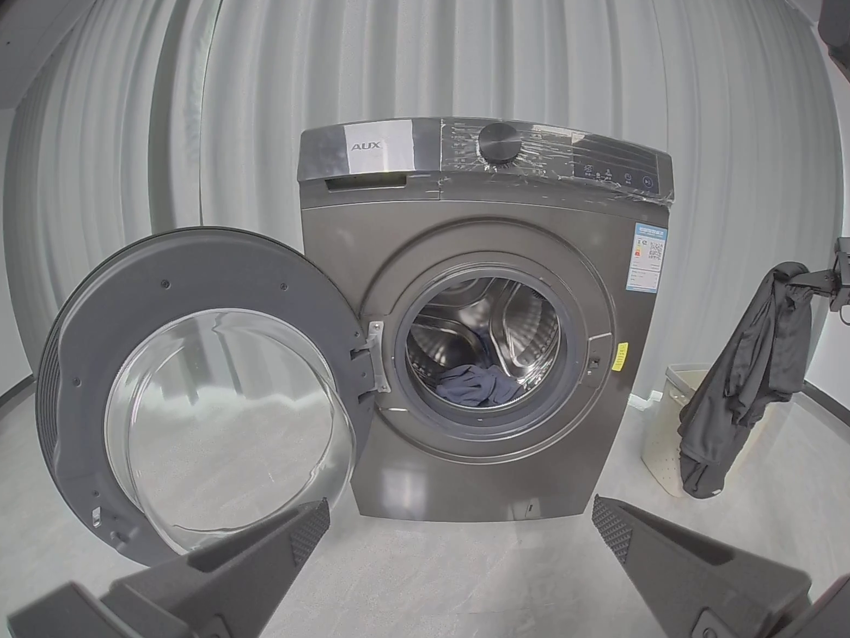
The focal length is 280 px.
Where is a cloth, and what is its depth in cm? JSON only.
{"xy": [471, 386], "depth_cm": 63.6}
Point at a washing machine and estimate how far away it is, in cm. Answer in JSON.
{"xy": [442, 357], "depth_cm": 80.1}
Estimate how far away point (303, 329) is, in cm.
32.9
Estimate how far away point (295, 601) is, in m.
0.444
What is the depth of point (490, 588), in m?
0.516
